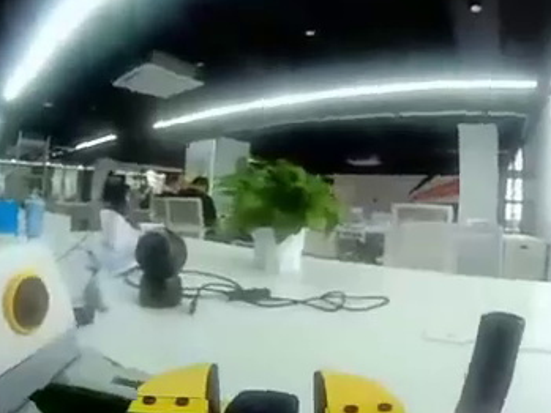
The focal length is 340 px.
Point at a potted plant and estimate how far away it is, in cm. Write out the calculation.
Location: (280, 202)
Endpoints: (248, 233), (319, 178)
Span in the image = sqrt((319 - 248)^2 + (233 - 178)^2) = 90 px
True span: about 24.0 cm
Distance from the camera = focal length * true span / span in the image = 340 * 24.0 / 90 = 90.7 cm
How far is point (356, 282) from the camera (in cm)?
87.5
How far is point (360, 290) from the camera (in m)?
0.783
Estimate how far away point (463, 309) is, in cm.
60.6
